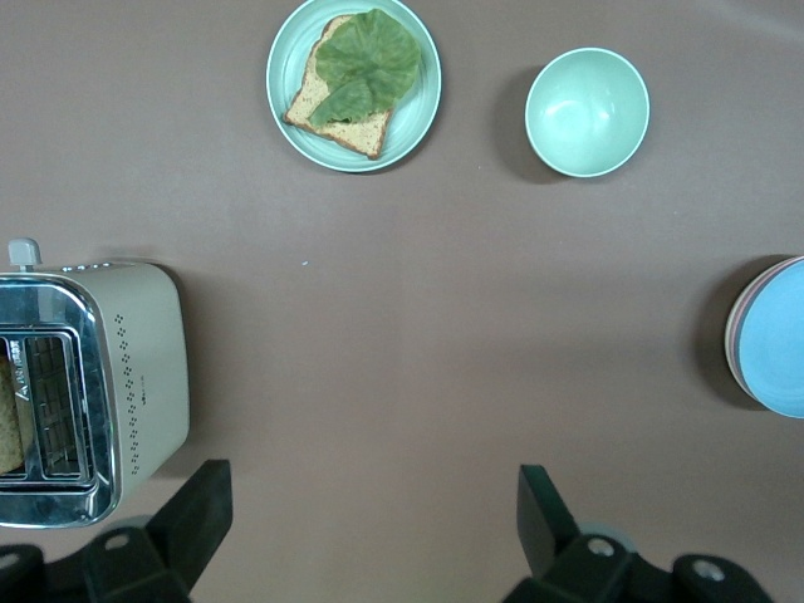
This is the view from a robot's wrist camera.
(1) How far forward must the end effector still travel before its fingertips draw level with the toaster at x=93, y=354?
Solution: 28 centimetres.
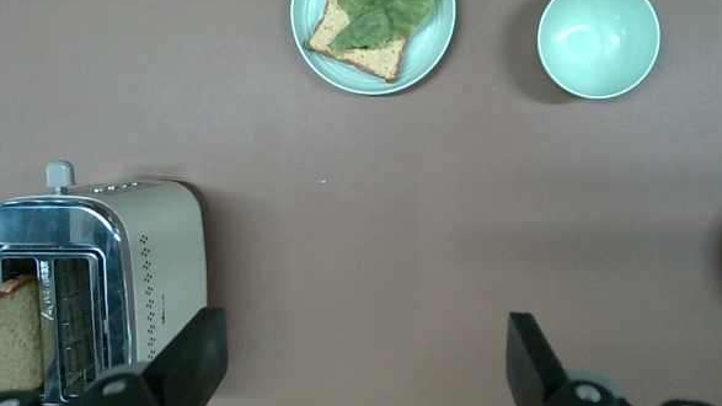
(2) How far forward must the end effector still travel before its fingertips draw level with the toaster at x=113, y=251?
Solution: 28 centimetres.
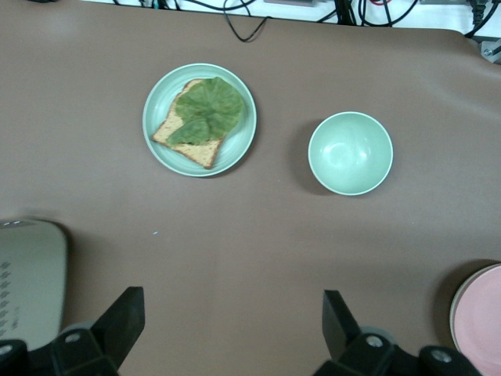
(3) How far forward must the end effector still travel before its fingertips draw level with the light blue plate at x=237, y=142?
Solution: 38 centimetres.
